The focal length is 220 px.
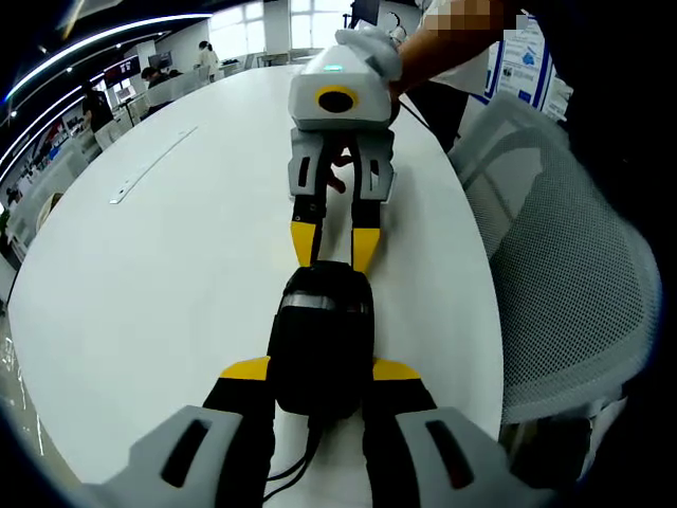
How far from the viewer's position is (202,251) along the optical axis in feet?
0.676

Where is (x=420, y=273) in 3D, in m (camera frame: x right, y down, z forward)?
(0.088, 0.016, 0.202)

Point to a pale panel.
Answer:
(308, 303)

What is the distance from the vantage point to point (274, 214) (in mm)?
239

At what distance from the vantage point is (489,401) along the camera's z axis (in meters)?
0.126

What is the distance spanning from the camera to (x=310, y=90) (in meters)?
0.113

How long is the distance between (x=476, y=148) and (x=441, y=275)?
0.293m

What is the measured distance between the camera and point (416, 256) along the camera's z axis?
0.699 feet

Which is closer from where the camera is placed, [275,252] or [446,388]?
[446,388]

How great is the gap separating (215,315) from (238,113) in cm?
53.4

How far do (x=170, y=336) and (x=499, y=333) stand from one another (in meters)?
0.310

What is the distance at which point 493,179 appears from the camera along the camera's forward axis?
0.289 meters

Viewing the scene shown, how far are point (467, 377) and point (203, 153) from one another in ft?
1.603

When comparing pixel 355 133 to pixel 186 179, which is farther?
pixel 186 179

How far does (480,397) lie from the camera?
130 mm

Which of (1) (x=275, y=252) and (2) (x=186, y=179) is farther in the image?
(2) (x=186, y=179)

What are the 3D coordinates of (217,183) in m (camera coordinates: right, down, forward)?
(-0.157, -0.103, 0.273)

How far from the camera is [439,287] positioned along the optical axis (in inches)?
7.61
